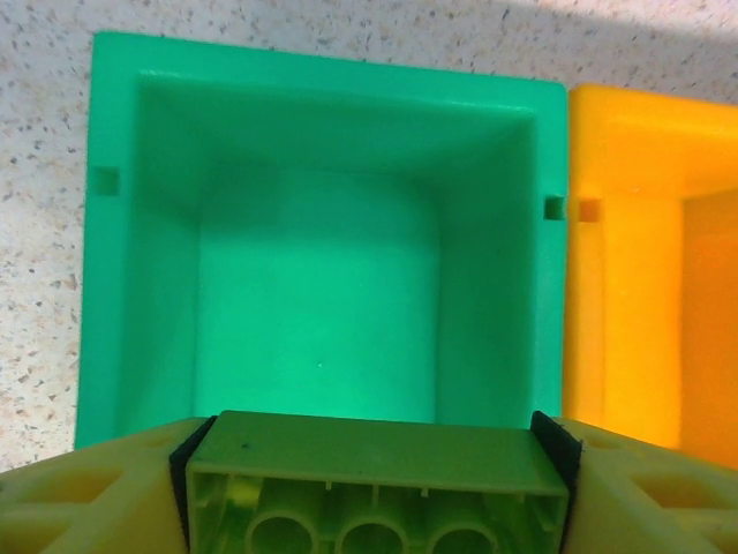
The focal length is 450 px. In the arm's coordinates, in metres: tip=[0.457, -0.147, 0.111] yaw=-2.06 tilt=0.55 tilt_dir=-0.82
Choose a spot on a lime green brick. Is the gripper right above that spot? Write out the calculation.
Lime green brick: pixel (369, 456)
Going straight down, the gripper lands at: (375, 441)
Error right in the picture ≈ -0.004 m
Error up in the picture ≈ 0.003 m
Picture right, in the arm's axes = (cos(yaw), sin(yaw)) = (cos(-2.06), sin(-2.06)) = (-0.470, -0.883)
Picture up, in the arm's axes = (-sin(yaw), cos(yaw)) = (0.883, -0.470)
Move = error right · picture right + error up · picture up = -0.004 · (-0.470, -0.883) + 0.003 · (0.883, -0.470) = (0.005, 0.002) m
Target = tip + move = (0.457, -0.147) + (0.005, 0.002) = (0.462, -0.145) m
Length of the move = √(0.005² + 0.002²) = 0.005 m
Lined up (within 0.02 m)? 0.005 < 0.02, so yes
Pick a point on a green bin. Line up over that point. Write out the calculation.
Green bin: pixel (115, 289)
Going straight down, the gripper lands at: (375, 441)
Error right in the picture ≈ -0.057 m
Error up in the picture ≈ 0.032 m
Picture right, in the arm's axes = (cos(yaw), sin(yaw)) = (cos(-2.06), sin(-2.06)) = (-0.470, -0.883)
Picture up, in the arm's axes = (-sin(yaw), cos(yaw)) = (0.883, -0.470)
Move = error right · picture right + error up · picture up = -0.057 · (-0.470, -0.883) + 0.032 · (0.883, -0.470) = (0.055, 0.035) m
Target = tip + move = (0.457, -0.147) + (0.055, 0.035) = (0.512, -0.112) m
Length of the move = √(0.055² + 0.035²) = 0.065 m
Lined up before moving (within 0.02 m)? 0.065 ≥ 0.02, so no
